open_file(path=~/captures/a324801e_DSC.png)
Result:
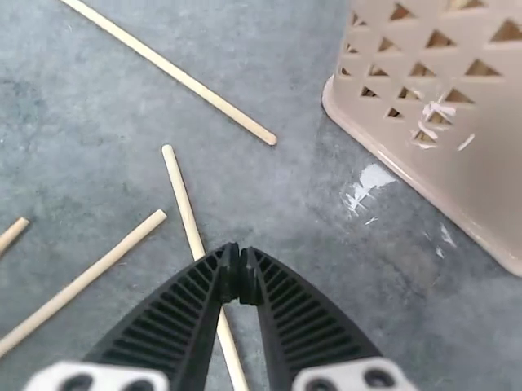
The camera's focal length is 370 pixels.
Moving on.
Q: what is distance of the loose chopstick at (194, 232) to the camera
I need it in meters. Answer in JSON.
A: {"answer_m": 0.186}
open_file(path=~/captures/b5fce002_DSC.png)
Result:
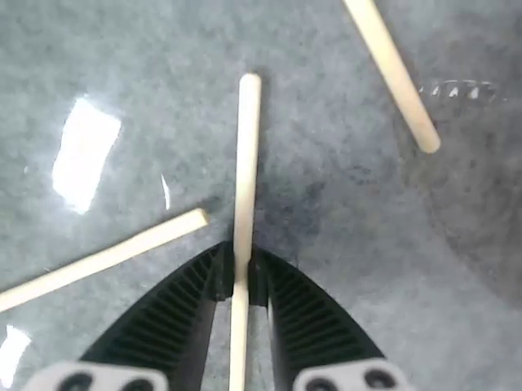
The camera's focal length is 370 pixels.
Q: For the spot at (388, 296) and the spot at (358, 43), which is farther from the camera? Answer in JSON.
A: {"answer": "spot at (388, 296)"}
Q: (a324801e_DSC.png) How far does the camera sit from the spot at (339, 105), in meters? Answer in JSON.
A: {"answer_m": 0.196}
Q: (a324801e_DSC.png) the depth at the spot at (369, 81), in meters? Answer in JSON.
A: {"answer_m": 0.161}
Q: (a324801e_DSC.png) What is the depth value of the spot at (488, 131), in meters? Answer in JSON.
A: {"answer_m": 0.129}
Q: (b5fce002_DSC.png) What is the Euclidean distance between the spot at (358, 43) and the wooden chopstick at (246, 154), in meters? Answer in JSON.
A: {"answer_m": 0.042}
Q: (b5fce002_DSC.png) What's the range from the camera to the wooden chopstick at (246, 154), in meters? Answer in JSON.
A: {"answer_m": 0.105}
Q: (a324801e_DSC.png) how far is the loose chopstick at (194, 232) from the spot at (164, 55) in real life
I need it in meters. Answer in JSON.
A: {"answer_m": 0.113}
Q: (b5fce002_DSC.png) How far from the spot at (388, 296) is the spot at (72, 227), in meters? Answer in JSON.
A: {"answer_m": 0.106}
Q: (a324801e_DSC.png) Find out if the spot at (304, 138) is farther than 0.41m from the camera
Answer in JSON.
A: {"answer": false}
